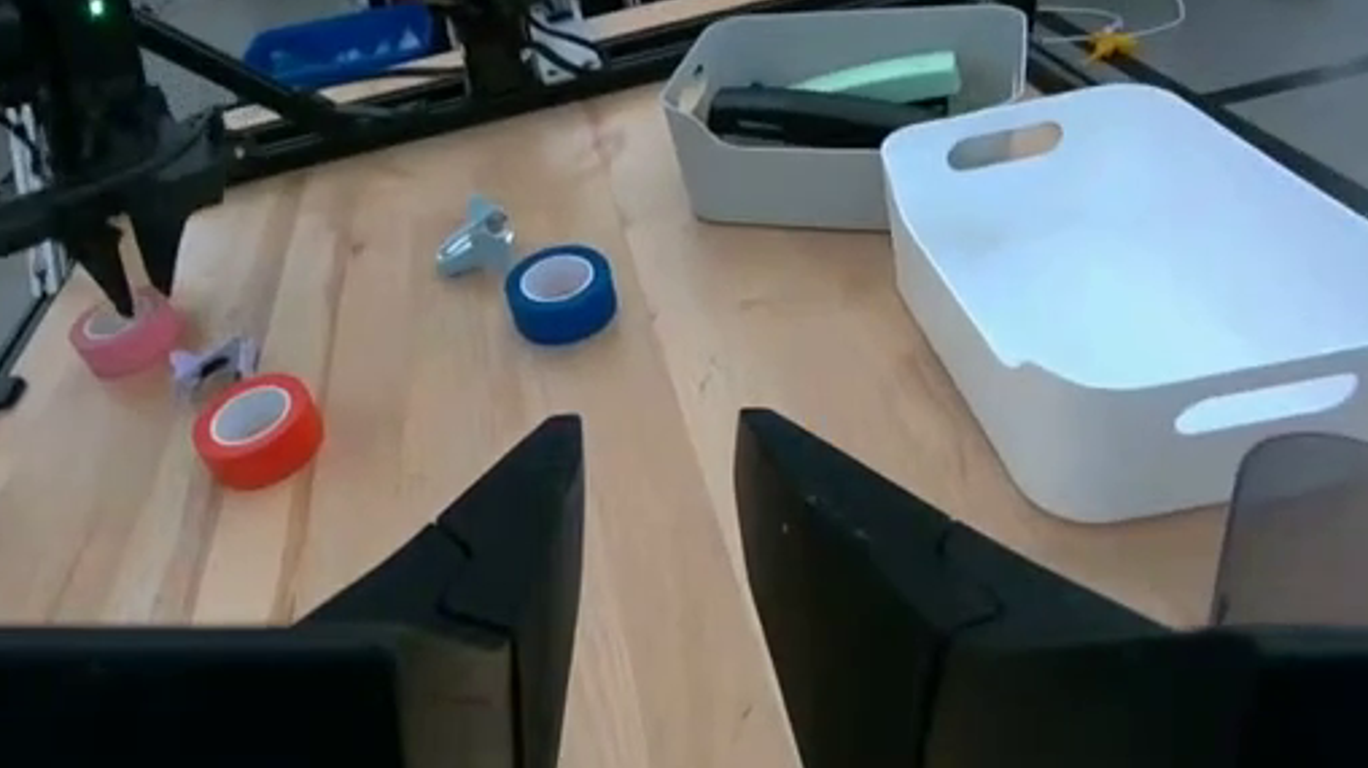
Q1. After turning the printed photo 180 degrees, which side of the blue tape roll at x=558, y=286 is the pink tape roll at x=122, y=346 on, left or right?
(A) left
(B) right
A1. B

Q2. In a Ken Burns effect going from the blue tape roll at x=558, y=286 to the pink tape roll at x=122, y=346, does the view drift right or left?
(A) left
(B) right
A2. A

